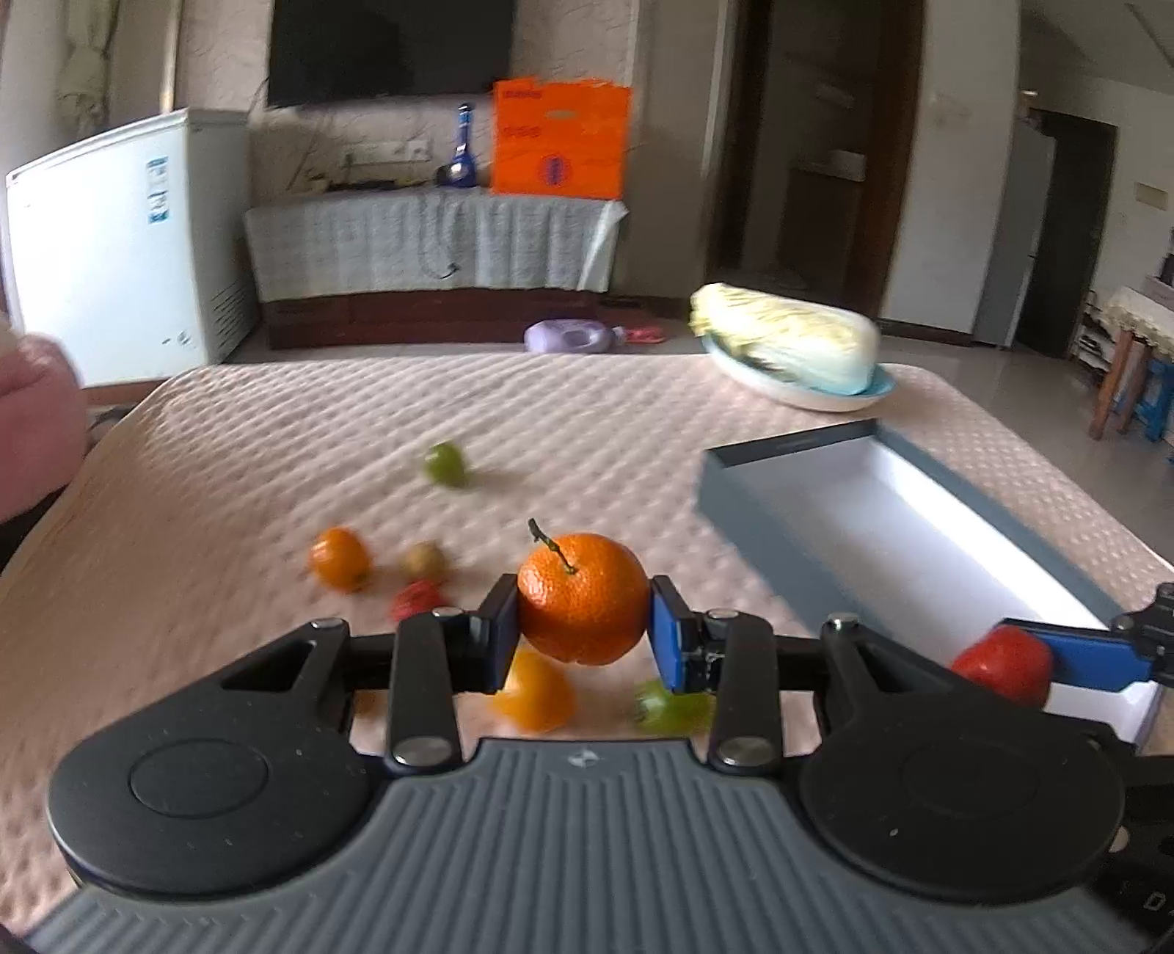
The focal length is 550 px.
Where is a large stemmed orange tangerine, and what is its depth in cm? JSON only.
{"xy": [585, 601], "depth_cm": 12.8}
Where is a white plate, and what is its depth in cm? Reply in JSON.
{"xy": [789, 392], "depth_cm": 46.0}
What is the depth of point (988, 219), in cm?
221.3
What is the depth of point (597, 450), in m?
0.397
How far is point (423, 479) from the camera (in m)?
0.346
